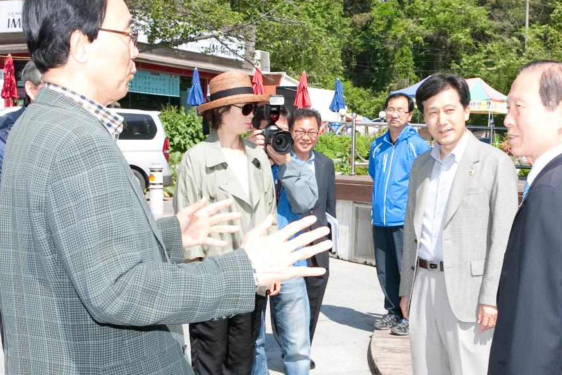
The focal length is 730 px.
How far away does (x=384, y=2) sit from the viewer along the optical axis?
180ft

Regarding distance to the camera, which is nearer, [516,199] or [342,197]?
[516,199]

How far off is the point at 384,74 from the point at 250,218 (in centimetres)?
5094

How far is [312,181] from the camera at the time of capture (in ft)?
16.2

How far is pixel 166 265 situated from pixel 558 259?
1.22 metres

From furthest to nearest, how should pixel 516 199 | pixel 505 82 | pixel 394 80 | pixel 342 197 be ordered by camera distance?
pixel 394 80, pixel 505 82, pixel 342 197, pixel 516 199

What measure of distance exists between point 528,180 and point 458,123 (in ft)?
4.95

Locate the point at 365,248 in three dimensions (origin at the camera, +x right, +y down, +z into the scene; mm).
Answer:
(1215, 877, 10381)

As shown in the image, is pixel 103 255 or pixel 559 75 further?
pixel 559 75

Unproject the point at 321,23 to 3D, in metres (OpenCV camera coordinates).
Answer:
(2.43, -9.68, 43.42)

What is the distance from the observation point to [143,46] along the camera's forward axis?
77.9 feet

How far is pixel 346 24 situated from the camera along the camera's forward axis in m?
52.3

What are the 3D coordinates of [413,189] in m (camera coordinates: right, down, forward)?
(0.77, 0.01, 4.24)

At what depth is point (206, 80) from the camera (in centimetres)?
2925

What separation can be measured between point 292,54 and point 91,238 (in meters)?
22.1

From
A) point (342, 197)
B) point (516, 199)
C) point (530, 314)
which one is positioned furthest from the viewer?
point (342, 197)

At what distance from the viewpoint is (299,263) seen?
540cm

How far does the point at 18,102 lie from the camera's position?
78.8ft

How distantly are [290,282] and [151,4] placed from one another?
14.9m

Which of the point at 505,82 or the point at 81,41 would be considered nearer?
the point at 81,41

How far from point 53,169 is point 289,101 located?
18.1 ft

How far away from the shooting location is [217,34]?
19.1 meters

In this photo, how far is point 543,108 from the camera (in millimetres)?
2458
